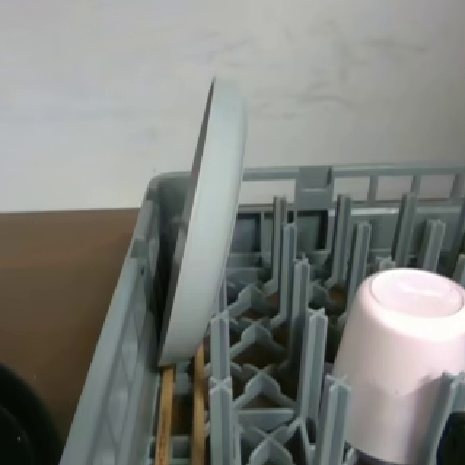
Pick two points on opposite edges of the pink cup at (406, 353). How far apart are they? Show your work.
Real size ~ 10.1 cm
Endpoints: (377, 458), (429, 272)
Size in the image = sqrt((429 - 377)**2 + (458 - 272)**2) = 193 px
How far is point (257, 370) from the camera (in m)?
0.317
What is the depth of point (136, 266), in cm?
28.7
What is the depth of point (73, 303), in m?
0.443
